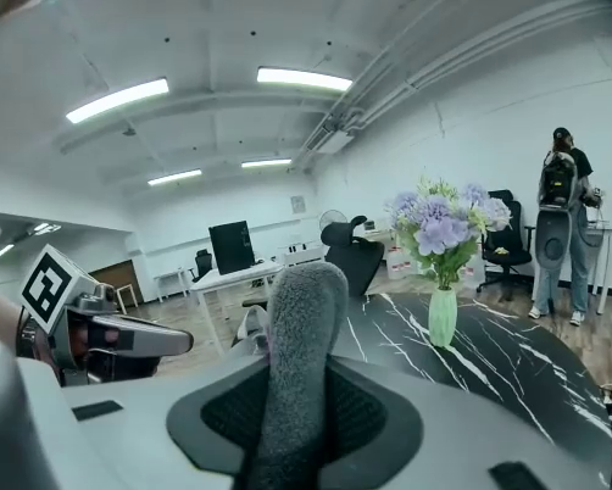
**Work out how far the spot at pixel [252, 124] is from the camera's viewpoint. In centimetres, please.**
353.5

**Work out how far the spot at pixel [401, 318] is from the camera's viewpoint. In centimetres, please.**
44.7

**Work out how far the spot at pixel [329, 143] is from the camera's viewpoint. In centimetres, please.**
407.5

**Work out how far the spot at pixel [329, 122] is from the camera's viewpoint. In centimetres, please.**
348.0

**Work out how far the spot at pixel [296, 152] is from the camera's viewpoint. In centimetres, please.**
499.6

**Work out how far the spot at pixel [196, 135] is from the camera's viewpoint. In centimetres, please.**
329.5

